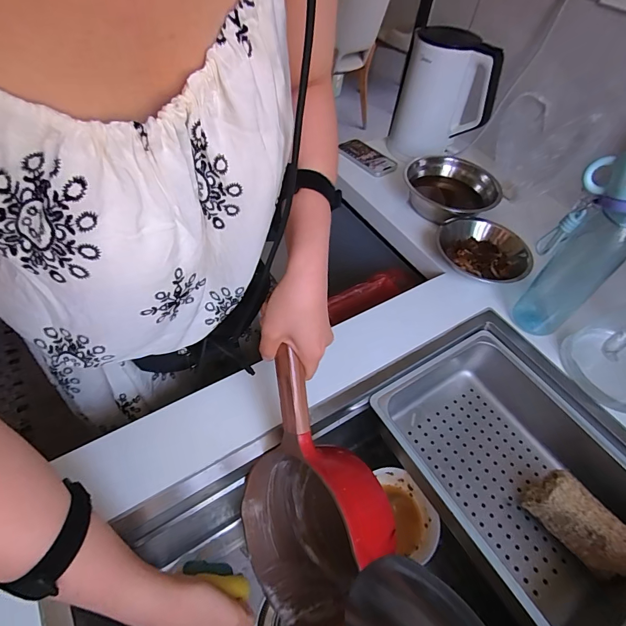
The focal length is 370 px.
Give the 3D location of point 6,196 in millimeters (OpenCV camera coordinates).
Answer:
(-159, -61, 191)

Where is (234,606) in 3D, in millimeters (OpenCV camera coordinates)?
(-75, 282, 353)

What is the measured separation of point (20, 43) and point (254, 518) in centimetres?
50.2

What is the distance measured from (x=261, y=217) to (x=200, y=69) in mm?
119

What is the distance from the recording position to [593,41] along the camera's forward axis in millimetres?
684

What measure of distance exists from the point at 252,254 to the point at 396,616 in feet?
0.939

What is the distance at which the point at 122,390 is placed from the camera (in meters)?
0.521

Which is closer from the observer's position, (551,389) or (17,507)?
(17,507)

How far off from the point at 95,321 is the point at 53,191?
134mm

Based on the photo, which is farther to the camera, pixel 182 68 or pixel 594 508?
pixel 594 508

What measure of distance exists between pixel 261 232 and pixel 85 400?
39.9 cm

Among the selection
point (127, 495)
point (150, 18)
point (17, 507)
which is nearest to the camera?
point (150, 18)

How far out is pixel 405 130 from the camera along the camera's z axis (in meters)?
0.863

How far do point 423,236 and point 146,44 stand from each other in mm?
605

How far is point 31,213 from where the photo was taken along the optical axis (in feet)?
0.692

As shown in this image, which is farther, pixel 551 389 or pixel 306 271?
pixel 551 389

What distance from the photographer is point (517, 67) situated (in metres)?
0.787

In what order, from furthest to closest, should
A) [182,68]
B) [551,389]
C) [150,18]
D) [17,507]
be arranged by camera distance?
[551,389] > [17,507] > [182,68] > [150,18]

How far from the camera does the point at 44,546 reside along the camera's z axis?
26.8 cm

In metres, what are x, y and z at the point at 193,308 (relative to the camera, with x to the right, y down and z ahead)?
(-0.118, -0.005, 0.363)

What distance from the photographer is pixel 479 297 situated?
0.644 m

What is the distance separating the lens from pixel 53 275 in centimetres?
24.2

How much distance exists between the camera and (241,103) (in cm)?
23.4
